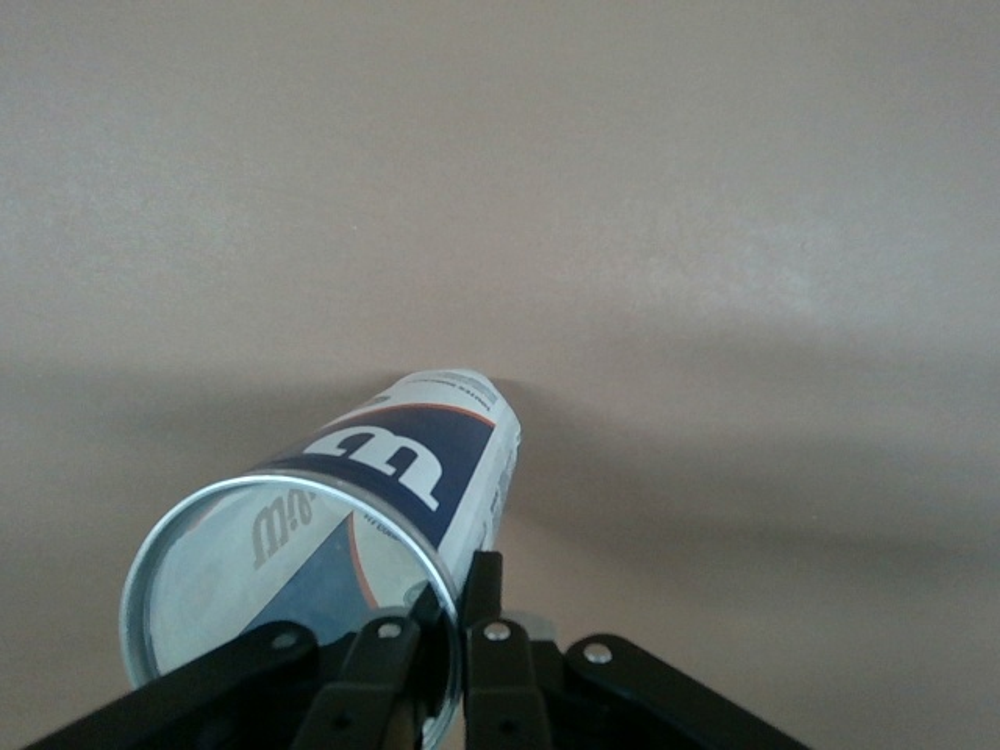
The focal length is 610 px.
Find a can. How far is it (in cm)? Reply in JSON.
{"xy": [324, 538], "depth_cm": 20.7}
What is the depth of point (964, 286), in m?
0.360
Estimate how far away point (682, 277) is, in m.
0.353
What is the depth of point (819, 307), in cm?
35.8
